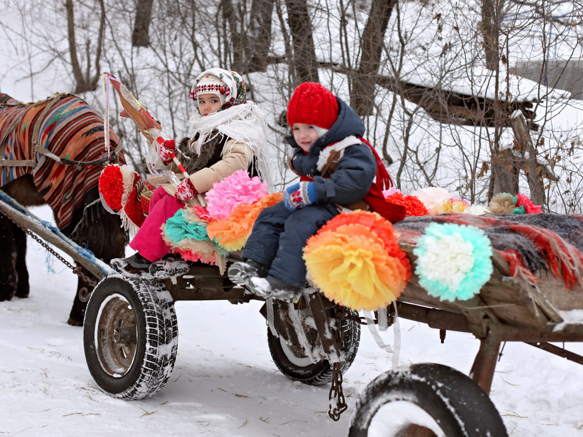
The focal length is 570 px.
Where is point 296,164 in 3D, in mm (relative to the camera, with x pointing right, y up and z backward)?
(24, 259, -2760)

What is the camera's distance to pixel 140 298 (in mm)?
3222

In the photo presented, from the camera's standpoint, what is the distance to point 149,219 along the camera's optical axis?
123 inches

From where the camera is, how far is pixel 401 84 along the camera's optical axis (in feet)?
24.1

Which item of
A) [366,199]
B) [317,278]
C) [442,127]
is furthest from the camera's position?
[442,127]

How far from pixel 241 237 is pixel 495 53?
4.28 metres

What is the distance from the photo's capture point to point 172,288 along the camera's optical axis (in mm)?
3423

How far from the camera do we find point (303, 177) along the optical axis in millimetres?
2701

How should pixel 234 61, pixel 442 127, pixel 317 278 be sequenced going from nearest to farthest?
1. pixel 317 278
2. pixel 442 127
3. pixel 234 61

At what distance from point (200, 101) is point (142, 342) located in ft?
4.80

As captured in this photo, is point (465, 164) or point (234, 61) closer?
point (465, 164)

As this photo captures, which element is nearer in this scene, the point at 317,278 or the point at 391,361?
the point at 317,278

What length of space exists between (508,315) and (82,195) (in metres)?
4.07

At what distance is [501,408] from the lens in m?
3.55

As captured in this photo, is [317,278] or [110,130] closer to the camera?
[317,278]

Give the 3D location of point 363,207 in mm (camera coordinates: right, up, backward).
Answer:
(317, 50, -2514)

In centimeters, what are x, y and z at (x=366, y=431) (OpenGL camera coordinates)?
(27, -77, -208)

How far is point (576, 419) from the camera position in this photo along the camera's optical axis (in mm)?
3302

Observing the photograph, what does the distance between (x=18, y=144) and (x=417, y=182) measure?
4.79 metres

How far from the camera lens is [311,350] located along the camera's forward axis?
2930mm

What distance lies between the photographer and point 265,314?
10.9 feet

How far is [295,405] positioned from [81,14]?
12648 mm

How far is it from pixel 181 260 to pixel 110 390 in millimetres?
869
